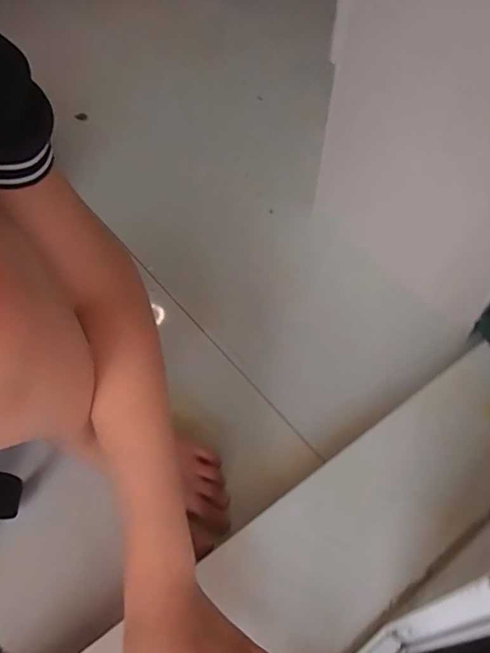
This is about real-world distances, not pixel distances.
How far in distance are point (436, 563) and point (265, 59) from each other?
0.921 meters

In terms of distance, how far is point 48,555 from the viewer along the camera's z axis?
462mm

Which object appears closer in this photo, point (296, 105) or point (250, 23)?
point (296, 105)

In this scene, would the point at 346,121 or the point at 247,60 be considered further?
the point at 247,60

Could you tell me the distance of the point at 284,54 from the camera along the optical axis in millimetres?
977

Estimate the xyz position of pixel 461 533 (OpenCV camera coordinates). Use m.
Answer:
(0.180, 0.174, 0.400)

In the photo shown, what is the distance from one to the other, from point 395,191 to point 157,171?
0.355 meters

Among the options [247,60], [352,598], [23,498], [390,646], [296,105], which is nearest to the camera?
[390,646]

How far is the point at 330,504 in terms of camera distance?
417 mm

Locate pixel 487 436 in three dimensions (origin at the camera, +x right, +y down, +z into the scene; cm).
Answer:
(22.7, 10.6, 46.0)

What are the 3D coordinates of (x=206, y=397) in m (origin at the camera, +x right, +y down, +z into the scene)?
(-0.043, 0.083, 0.546)

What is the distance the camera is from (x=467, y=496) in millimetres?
421

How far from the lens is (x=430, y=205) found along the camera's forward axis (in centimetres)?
72.6

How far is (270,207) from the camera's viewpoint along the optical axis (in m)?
0.740

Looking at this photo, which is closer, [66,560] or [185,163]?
[66,560]

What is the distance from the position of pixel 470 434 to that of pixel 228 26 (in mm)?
1029

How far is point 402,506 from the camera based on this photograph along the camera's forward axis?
0.414 m

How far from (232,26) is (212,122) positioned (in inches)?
18.12

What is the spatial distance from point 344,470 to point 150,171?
54.3 cm

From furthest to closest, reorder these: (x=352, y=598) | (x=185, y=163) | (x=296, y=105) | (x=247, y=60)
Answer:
(x=247, y=60) > (x=296, y=105) > (x=185, y=163) > (x=352, y=598)

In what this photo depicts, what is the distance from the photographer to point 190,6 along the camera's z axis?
1.242 metres

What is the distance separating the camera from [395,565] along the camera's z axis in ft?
1.253

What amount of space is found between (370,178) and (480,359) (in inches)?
13.62
